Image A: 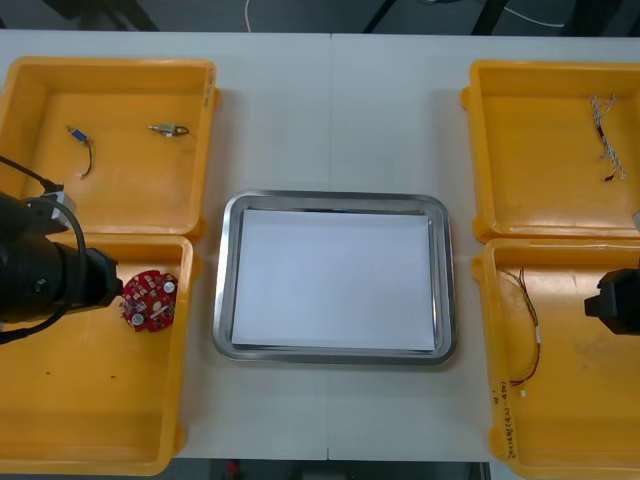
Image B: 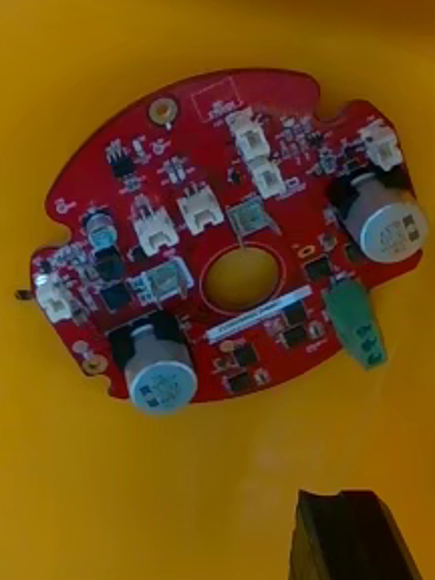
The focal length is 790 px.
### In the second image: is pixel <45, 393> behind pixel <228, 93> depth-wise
Yes

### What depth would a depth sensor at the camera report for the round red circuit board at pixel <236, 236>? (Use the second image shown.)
I'd estimate 18.7 cm.

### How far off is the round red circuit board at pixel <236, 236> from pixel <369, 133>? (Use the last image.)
Somewhere around 3.8 cm.

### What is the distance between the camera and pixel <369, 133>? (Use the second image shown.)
Estimated at 17.7 cm.

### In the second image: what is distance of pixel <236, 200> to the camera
Somewhere near 18.1 cm.

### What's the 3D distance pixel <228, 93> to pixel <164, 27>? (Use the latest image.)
I get 2.2 cm.

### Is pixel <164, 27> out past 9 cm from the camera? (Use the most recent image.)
Yes

